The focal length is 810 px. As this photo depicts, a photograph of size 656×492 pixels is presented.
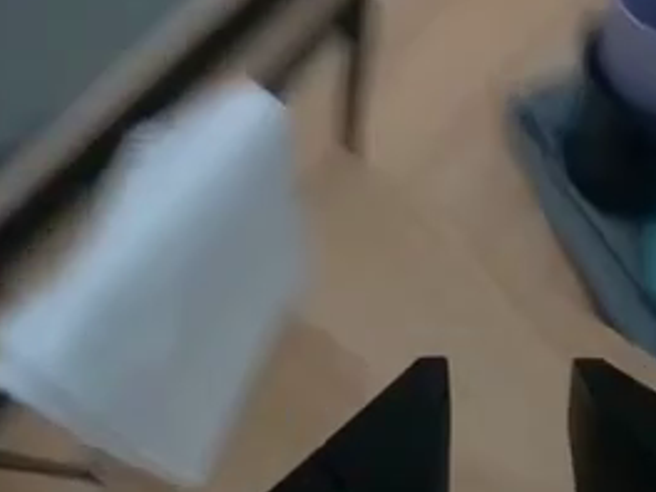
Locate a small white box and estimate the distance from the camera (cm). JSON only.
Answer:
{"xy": [147, 296], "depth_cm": 26.1}

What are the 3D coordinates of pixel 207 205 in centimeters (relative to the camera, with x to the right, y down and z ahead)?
(-3.8, -1.3, 26.8)

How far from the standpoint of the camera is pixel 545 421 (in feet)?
1.248

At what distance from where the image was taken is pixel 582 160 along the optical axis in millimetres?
438

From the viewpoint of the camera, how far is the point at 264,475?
0.373m

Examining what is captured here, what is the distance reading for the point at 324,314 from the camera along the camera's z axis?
39.7 cm

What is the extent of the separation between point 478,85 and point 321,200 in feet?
0.463

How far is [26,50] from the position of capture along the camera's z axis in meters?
1.480

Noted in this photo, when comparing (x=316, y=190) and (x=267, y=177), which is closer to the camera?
(x=267, y=177)

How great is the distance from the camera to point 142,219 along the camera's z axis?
26.0 cm

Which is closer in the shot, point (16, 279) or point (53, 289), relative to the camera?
point (53, 289)

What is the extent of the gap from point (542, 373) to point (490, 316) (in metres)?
0.038

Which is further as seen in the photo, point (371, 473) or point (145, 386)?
point (145, 386)

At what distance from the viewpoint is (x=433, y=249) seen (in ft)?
1.340

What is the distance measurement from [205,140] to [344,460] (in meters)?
0.207

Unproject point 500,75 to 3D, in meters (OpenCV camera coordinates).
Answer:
(0.108, -0.106, 0.492)

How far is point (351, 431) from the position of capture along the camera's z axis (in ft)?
0.272

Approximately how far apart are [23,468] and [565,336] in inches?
10.80

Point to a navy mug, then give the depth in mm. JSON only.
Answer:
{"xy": [644, 157], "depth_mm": 399}
